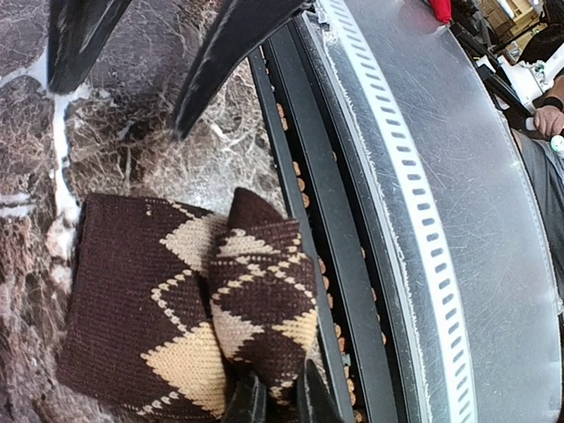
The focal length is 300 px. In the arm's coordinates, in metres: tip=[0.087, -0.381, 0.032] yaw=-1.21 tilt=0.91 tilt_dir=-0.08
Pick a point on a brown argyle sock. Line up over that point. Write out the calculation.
Brown argyle sock: pixel (151, 300)
Spot straight below the gripper: (254, 363)
Offset right in the image ≈ -0.042 m
Offset up in the image ≈ 0.022 m
Image right, in the arm's axes = (cos(yaw), sin(yaw)) = (cos(-1.21), sin(-1.21)) = (0.353, -0.936)
Image up, in the arm's axes = (-sin(yaw), cos(yaw)) = (0.936, 0.353)
Move = offset right × image right + offset up × image up = -0.042 × (0.353, -0.936) + 0.022 × (0.936, 0.353) = (0.006, 0.047) m
New position = tip + move = (0.087, -0.381) + (0.006, 0.047) = (0.093, -0.334) m
Distance to move = √(0.006² + 0.047²) = 0.047 m
Already lined up (within 0.02 m)? 0.047 ≥ 0.02, so no
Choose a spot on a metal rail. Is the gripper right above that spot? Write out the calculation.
Metal rail: pixel (422, 220)
Spot straight below the gripper: (254, 363)
Offset right in the image ≈ 0.118 m
Offset up in the image ≈ 0.076 m
Image right, in the arm's axes = (cos(yaw), sin(yaw)) = (cos(-1.21), sin(-1.21)) = (0.353, -0.936)
Image up, in the arm's axes = (-sin(yaw), cos(yaw)) = (0.936, 0.353)
Move = offset right × image right + offset up × image up = 0.118 × (0.353, -0.936) + 0.076 × (0.936, 0.353) = (0.113, -0.084) m
New position = tip + move = (0.087, -0.381) + (0.113, -0.084) = (0.200, -0.465) m
Distance to move = √(0.113² + (-0.084)²) = 0.141 m
Lined up (within 0.02 m)? 0.141 ≥ 0.02, so no
